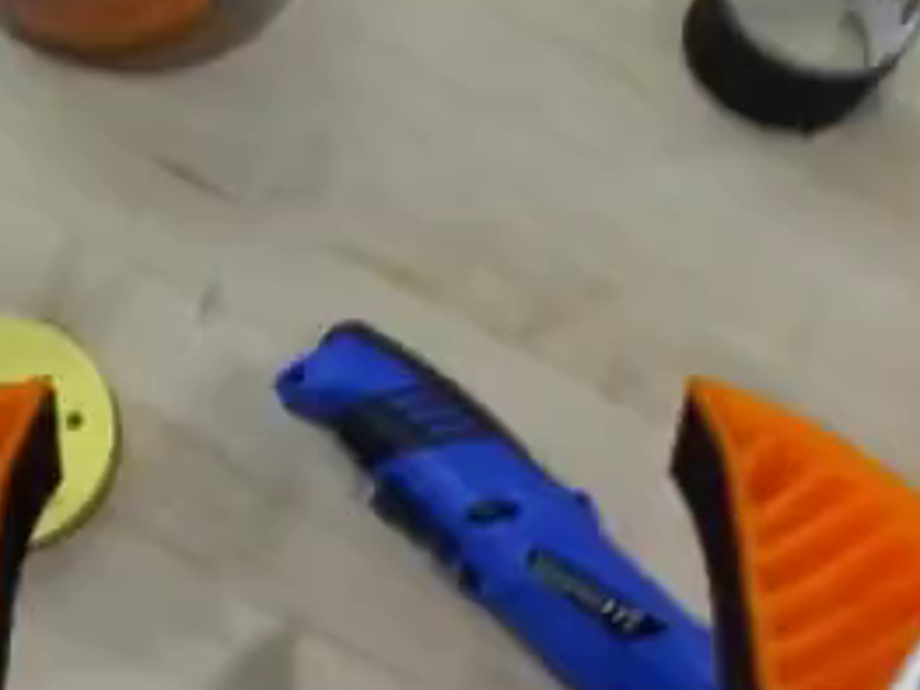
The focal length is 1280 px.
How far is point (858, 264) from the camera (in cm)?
52.9
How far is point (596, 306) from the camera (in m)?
0.516
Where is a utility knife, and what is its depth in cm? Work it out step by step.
Pixel: (512, 541)
Edges: (476, 601), (580, 491)
Apparent size = √((580 - 476)² + (601 - 491)²) = 151 px
Actual size ≈ 5.3 cm
Depth = focal length × actual size / apparent size = 1280 × 5.3 / 151 = 44.9 cm
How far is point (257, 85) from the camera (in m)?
0.540
